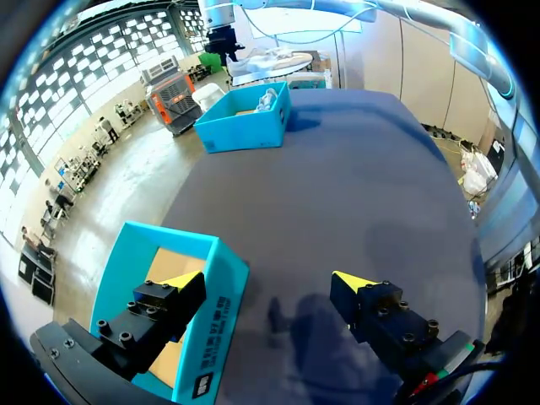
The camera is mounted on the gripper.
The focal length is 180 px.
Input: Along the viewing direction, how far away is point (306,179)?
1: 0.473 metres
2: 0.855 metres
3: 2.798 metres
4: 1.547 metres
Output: 1: 0.473 metres
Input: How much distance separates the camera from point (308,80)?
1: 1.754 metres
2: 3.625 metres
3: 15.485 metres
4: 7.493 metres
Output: 1: 1.754 metres
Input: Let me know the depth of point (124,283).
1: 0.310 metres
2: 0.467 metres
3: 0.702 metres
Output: 1: 0.310 metres
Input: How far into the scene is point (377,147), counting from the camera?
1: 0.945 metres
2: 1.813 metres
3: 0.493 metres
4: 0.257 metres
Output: 3: 0.493 metres
